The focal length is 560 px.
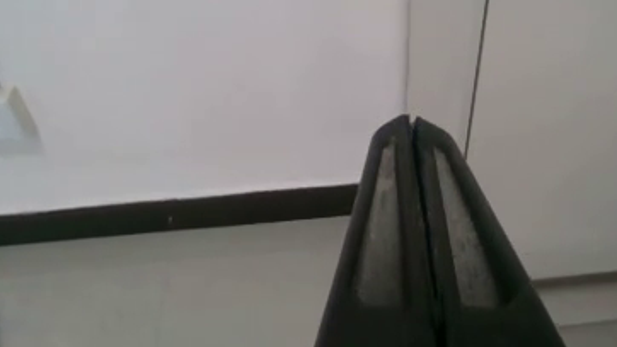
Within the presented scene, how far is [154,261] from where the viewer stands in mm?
760

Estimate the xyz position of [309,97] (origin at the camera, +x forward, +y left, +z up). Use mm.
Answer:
(661, -2, 90)

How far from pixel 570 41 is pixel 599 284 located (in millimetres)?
419

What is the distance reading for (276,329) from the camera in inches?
26.96

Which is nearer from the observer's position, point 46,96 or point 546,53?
point 546,53

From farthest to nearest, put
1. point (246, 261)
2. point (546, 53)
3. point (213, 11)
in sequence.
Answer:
point (246, 261), point (213, 11), point (546, 53)

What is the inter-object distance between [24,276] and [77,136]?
21.5 centimetres

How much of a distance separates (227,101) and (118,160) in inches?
6.37

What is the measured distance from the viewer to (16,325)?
71.9cm

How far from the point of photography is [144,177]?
730 millimetres

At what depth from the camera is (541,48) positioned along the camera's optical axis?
0.37m

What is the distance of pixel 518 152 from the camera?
435mm

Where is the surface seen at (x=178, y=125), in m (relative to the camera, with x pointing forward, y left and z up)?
(0.679, 0.153, 0.059)

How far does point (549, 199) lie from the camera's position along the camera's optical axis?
18.82 inches

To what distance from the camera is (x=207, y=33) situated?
602 millimetres

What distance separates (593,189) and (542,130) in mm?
102

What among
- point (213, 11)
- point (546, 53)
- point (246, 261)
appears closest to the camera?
point (546, 53)

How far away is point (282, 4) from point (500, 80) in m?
0.28

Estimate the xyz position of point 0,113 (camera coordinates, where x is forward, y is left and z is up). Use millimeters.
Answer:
(634, 330, 66)

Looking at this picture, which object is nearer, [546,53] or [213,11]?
[546,53]

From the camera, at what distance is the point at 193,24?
596mm

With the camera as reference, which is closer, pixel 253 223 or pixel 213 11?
pixel 213 11

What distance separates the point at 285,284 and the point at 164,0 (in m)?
0.37
